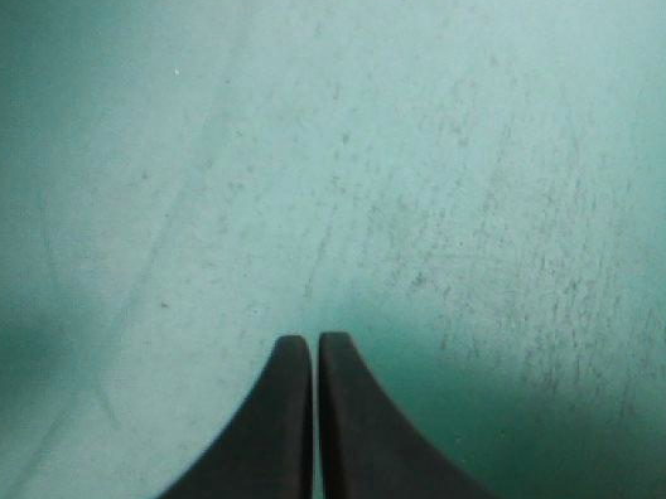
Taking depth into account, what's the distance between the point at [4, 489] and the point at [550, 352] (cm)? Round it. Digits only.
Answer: 27
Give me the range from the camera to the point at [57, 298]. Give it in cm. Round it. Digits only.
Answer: 22
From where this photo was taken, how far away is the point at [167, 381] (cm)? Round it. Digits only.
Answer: 24
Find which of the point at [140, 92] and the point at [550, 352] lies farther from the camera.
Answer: point at [550, 352]
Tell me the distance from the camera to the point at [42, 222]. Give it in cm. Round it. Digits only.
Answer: 22
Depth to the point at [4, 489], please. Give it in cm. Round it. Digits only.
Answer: 21
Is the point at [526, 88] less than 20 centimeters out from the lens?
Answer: No
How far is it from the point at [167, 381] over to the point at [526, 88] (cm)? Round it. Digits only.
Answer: 25
